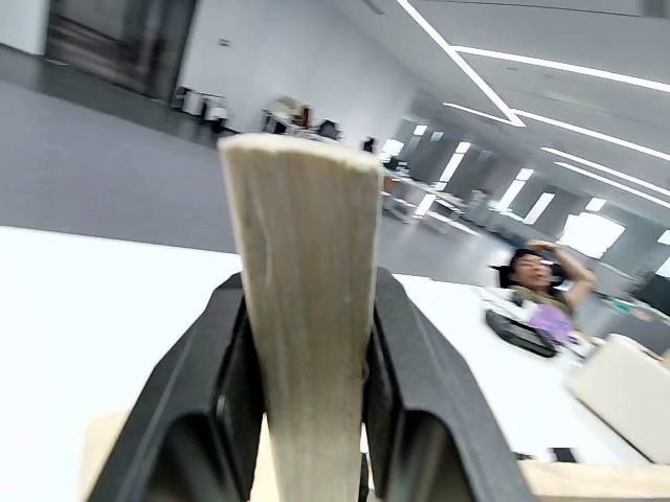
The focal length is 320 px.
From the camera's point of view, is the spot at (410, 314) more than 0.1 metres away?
no
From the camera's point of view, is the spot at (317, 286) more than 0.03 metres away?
yes
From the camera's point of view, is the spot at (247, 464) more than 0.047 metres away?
yes
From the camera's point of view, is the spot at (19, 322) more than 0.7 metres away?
no
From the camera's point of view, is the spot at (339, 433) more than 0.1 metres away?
no
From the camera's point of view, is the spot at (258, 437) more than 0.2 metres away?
no
